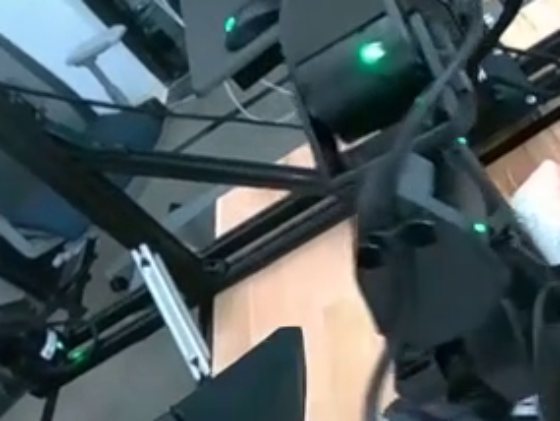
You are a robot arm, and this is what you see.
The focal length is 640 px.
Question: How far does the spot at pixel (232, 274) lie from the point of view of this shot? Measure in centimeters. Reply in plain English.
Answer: The spot at pixel (232, 274) has a depth from the camera of 74.7 cm.

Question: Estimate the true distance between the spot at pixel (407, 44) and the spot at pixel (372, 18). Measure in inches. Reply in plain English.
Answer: As the crow flies, the spot at pixel (407, 44) to the spot at pixel (372, 18) is 0.9 in.

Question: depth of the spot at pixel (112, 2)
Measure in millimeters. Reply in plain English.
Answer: The estimated depth of the spot at pixel (112, 2) from the camera is 3600 mm.

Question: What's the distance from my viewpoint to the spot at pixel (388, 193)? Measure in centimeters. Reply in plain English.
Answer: From the lens, the spot at pixel (388, 193) is about 26.3 cm away.

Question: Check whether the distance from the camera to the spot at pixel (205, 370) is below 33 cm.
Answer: No.

